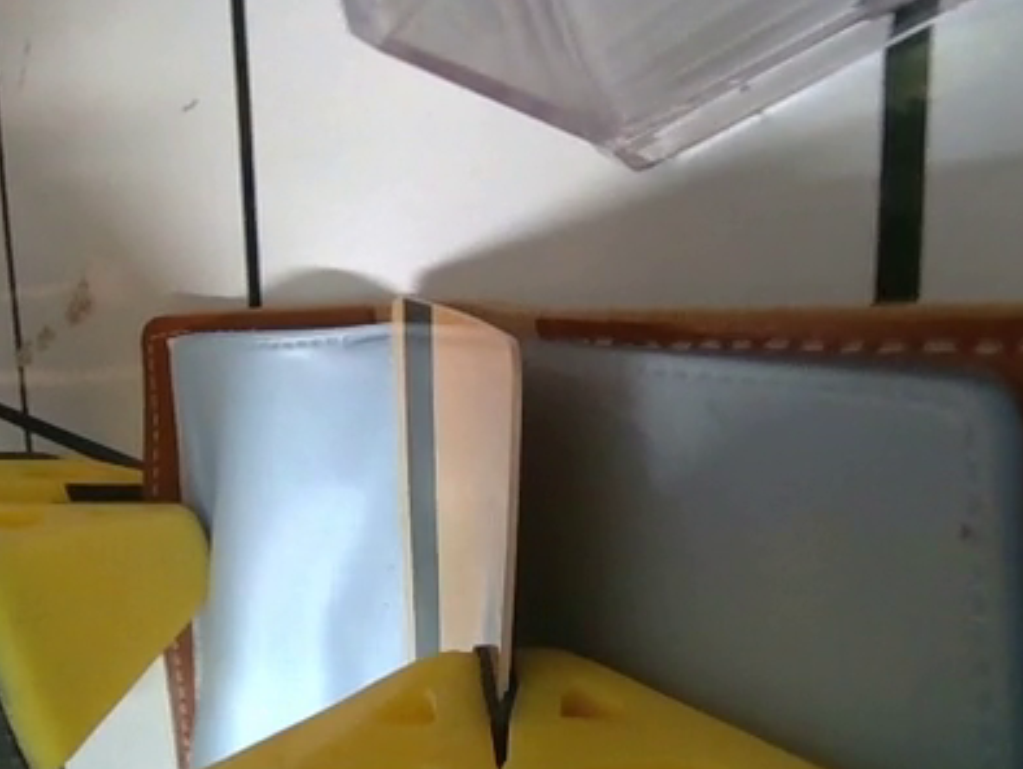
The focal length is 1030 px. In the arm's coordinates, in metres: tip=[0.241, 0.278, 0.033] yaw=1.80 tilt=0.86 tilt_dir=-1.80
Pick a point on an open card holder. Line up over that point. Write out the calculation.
Open card holder: at (793, 533)
Going straight down, the gripper lands at: (608, 662)
Gap right in the picture ≈ 0.021 m
Gap up in the picture ≈ 0.018 m
Picture right, in the arm's axes = (cos(yaw), sin(yaw)) = (cos(1.80), sin(1.80)) = (-0.227, 0.974)
Picture up, in the arm's axes = (-sin(yaw), cos(yaw)) = (-0.974, -0.227)
Move = gap right * picture right + gap up * picture up = 0.021 * (-0.227, 0.974) + 0.018 * (-0.974, -0.227) = (-0.022, 0.016) m
Target = tip + move = (0.241, 0.278) + (-0.022, 0.016) = (0.219, 0.294) m
Length of the move = sqrt((-0.022)^2 + 0.016^2) = 0.027 m
Lined up before moving (within 0.02 m)? 0.027 >= 0.02, so no
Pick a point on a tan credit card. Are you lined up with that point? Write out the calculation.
Tan credit card: at (460, 455)
Going straight down, the gripper lands at: (608, 662)
Gap right in the picture ≈ -0.020 m
Gap up in the picture ≈ 0.018 m
Picture right, in the arm's axes = (cos(yaw), sin(yaw)) = (cos(1.80), sin(1.80)) = (-0.227, 0.974)
Picture up, in the arm's axes = (-sin(yaw), cos(yaw)) = (-0.974, -0.227)
Move = gap right * picture right + gap up * picture up = -0.020 * (-0.227, 0.974) + 0.018 * (-0.974, -0.227) = (-0.013, -0.024) m
Target = tip + move = (0.241, 0.278) + (-0.013, -0.024) = (0.228, 0.254) m
Length of the move = sqrt((-0.013)^2 + (-0.024)^2) = 0.027 m
Lined up (within 0.02 m)? 0.027 >= 0.02, so no
